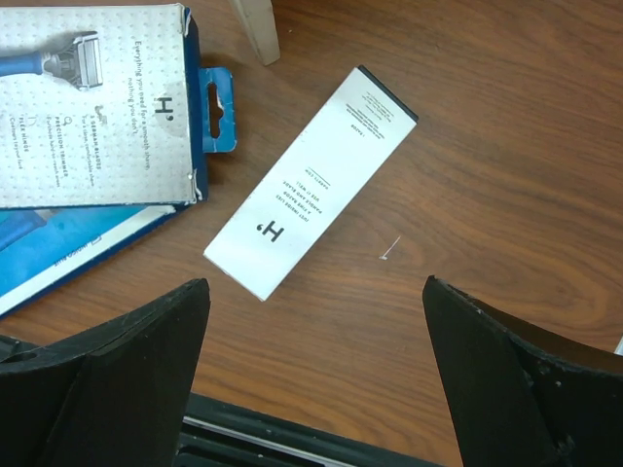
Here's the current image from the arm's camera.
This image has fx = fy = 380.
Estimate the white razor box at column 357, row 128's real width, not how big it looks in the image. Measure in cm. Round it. approx. 5 centimeters
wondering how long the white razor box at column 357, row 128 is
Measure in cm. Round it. approx. 17 centimeters
